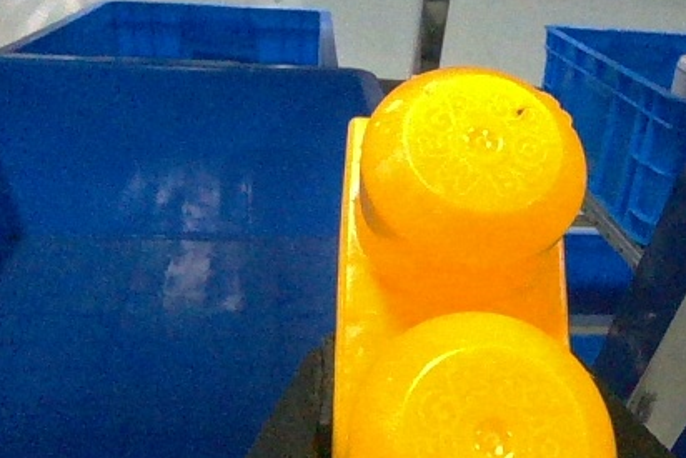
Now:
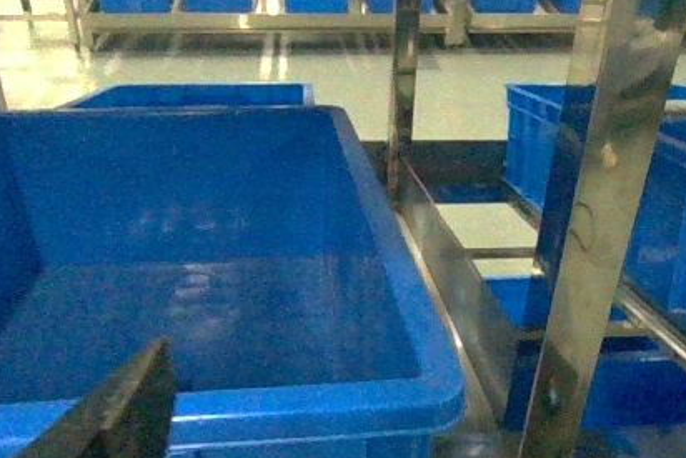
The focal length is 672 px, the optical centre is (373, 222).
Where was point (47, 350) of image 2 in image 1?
[23, 345]
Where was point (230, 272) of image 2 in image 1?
[234, 254]
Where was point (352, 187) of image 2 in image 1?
hidden
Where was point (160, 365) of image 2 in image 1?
on the gripper
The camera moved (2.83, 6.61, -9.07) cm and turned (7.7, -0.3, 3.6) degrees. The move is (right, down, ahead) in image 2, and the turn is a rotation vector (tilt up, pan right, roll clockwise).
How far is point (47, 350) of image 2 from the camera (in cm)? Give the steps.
Match in image 1: (23, 345)
Lens distortion: small
With the camera's turn undone = (23, 345) rotated by (-7.7, 0.3, -3.6) degrees = (26, 464)
Disparity in y = 464 − 350 = 114 px
Pixels from centre = 464 − 222 = 242 px
Depth = (focal length × move down − pixels from centre × move ahead) / disparity = (672 × 6.61 − 242 × (-9.07)) / 114 = (4441.92 − (-2194.94)) / 114 = 6636.86 / 114 = 58.2 cm
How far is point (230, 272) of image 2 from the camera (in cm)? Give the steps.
Match in image 1: (234, 254)
Lens distortion: small
With the camera's turn undone = (234, 254) rotated by (-7.7, 0.3, -3.6) degrees = (241, 354)
Disparity in y = 354 − 272 = 82 px
Pixels from centre = 354 − 222 = 132 px
Depth = (focal length × move down − pixels from centre × move ahead) / disparity = (672 × 6.61 − 132 × (-9.07)) / 82 = (4441.92 − (-1197.24)) / 82 = 5639.16 / 82 = 68.8 cm
